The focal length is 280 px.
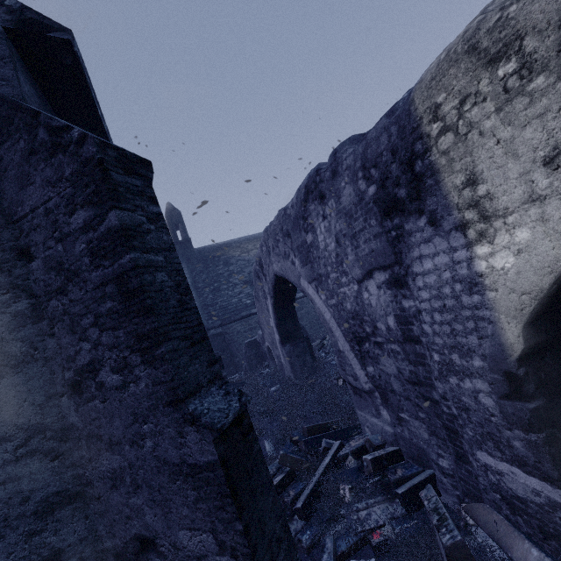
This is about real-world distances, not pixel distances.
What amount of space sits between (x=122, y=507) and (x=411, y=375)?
328cm

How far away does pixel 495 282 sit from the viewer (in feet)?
6.54

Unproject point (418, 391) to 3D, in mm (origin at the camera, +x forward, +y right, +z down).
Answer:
(3262, 1605, 1289)

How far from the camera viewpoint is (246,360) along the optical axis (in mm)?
13453

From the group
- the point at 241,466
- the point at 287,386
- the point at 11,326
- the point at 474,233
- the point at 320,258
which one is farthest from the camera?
the point at 287,386

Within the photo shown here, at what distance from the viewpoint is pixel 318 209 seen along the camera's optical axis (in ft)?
13.7

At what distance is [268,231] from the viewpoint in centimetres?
676

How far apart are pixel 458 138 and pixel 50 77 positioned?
5.42 m

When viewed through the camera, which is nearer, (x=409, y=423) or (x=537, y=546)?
(x=537, y=546)

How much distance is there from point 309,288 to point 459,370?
306cm

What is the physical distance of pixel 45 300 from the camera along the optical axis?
2.96 metres

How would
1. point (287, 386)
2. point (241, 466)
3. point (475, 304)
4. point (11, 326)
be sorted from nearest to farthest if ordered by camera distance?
point (475, 304)
point (241, 466)
point (11, 326)
point (287, 386)

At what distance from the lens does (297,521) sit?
376 cm

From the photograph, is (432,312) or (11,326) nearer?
(432,312)

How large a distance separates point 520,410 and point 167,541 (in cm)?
317

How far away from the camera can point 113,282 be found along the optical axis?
8.64ft

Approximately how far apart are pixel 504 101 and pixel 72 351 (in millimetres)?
4040

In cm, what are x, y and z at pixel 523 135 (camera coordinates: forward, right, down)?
(159, 138, -82)

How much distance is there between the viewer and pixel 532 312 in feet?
6.08

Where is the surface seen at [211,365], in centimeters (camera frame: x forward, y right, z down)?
(292, -72, 88)

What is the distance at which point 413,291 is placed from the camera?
281 centimetres

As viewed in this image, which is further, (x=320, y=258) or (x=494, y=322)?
(x=320, y=258)

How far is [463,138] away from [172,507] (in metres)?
3.78
